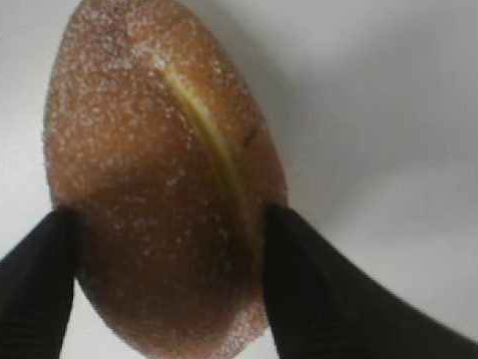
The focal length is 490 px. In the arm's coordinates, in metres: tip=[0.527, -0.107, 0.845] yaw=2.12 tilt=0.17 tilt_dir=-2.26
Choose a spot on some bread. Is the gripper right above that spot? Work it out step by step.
Bread: pixel (162, 170)
Spot straight below the gripper: (168, 244)
Gap right in the picture ≈ -0.001 m
Gap up in the picture ≈ 0.021 m
Picture right, in the arm's axes = (cos(yaw), sin(yaw)) = (cos(2.12), sin(2.12)) = (-0.522, 0.853)
Picture up, in the arm's axes = (-sin(yaw), cos(yaw)) = (-0.853, -0.522)
Move = gap right × picture right + gap up × picture up = -0.001 × (-0.522, 0.853) + 0.021 × (-0.853, -0.522) = (-0.017, -0.012) m
New position = tip + move = (0.527, -0.107) + (-0.017, -0.012) = (0.510, -0.119) m
Distance to move = √((-0.017)² + (-0.012)²) = 0.021 m
Lined up (within 0.02 m)? 0.021 ≥ 0.02, so no
